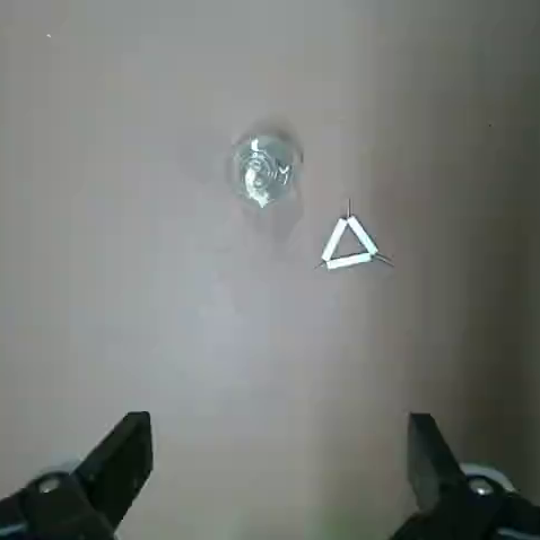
Question: Sideways and up-down adjustment to point the claw at the clay triangle located at (346, 244) (inches)? Roughly is fine.
Answer: right 2 in, then up 2 in

Question: The clay triangle located at (346, 244): how far in front of the fingers, along the direction the hand points (inches)? Roughly is fine.
Answer: ~16 in

